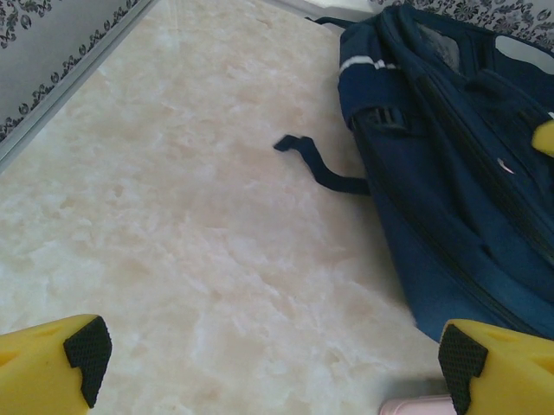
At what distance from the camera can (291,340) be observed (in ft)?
1.026

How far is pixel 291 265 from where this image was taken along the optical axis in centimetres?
34.3

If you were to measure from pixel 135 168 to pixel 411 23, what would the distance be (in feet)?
1.152

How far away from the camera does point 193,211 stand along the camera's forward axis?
351mm

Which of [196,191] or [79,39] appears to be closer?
[196,191]

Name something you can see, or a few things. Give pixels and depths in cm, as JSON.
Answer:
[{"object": "loose dark strap", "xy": [325, 169], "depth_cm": 39.5}]

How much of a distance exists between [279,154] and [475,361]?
1.107ft

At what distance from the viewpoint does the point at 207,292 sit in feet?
1.045

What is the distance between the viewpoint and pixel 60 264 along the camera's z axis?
12.10 inches

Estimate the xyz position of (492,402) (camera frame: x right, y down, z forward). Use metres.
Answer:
(0.048, 0.042, 0.074)

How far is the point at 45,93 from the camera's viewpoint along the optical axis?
16.26 inches

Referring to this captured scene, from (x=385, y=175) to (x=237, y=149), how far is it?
0.171m

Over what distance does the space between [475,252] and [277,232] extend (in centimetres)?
18.0

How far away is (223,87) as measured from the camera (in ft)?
1.405

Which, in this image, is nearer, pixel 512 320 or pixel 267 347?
pixel 512 320

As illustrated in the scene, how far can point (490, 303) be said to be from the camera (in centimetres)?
24.9

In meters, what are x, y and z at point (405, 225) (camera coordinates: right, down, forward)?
(0.113, 0.013, 0.287)

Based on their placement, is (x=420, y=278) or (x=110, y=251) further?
(x=110, y=251)
